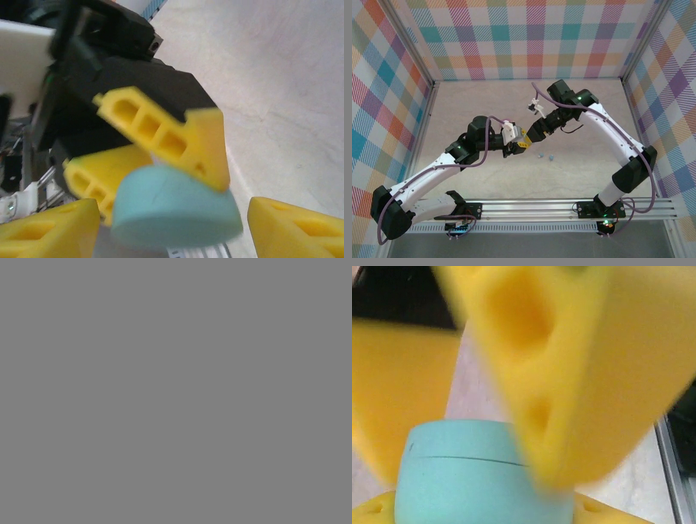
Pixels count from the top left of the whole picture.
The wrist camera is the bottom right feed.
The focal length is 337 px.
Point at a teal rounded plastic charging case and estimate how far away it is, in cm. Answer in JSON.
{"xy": [474, 498], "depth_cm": 5.9}
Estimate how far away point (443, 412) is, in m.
0.123
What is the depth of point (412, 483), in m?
0.066
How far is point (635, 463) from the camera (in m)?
0.394
